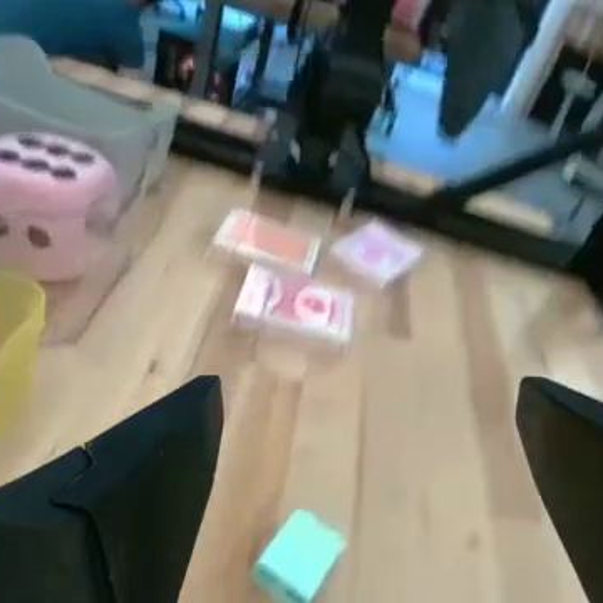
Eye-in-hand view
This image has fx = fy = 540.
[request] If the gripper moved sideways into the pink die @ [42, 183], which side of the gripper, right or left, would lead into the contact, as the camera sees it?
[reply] left
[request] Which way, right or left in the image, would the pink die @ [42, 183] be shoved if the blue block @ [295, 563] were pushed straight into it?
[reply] left
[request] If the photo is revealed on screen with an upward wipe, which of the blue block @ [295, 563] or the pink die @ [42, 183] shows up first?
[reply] the blue block
